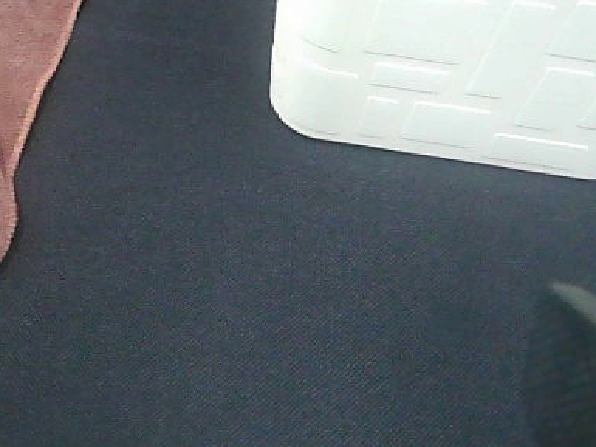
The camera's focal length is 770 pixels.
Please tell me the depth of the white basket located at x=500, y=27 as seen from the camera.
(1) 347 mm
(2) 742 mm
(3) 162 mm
1
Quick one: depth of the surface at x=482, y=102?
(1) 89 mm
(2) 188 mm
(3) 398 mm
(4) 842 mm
3
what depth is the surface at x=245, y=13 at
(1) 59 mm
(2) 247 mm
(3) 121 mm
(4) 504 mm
4
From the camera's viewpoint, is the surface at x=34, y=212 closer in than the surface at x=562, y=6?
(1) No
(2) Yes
1
